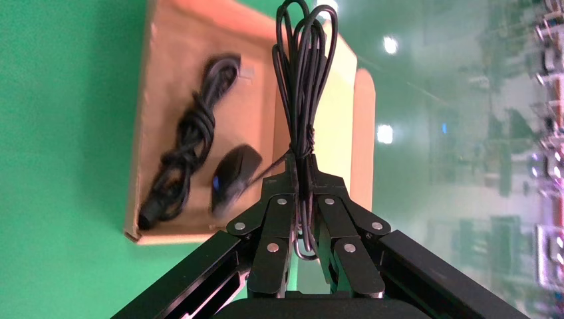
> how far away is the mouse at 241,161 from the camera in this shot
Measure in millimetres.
339mm
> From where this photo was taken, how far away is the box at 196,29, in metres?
0.328m
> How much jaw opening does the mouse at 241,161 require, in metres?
0.042m
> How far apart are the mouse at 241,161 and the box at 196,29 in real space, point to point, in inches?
6.2in
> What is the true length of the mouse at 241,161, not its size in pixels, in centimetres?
8.7cm
